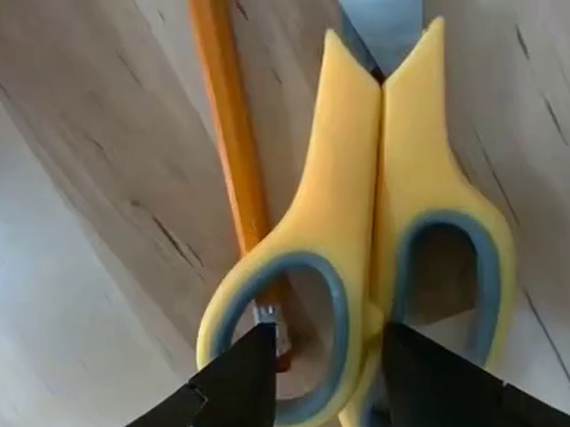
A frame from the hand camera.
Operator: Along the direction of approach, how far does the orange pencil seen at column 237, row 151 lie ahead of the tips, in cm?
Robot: 1.3 cm more.
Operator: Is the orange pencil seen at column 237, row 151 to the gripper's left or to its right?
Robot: Hmm, left.
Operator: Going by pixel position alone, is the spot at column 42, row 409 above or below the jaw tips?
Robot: In the image, the spot at column 42, row 409 is below the jaw tips.
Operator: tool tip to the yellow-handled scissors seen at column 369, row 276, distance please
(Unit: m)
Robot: That's about 0.018 m.
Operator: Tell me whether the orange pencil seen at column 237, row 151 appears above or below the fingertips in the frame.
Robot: In the frame, the orange pencil seen at column 237, row 151 is above the fingertips.
